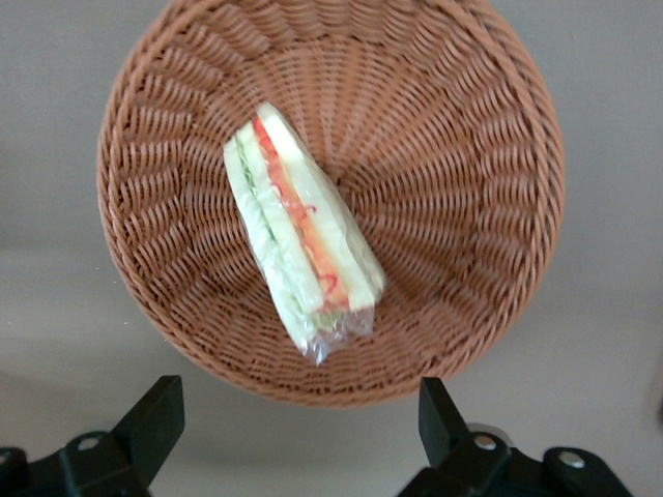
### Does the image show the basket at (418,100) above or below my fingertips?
above

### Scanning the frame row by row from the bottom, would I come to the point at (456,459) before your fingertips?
yes

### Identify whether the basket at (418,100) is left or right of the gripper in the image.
right

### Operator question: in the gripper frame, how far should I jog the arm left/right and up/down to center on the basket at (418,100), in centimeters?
right 6.9 cm / up 13.6 cm

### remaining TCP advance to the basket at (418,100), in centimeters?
13.0 cm

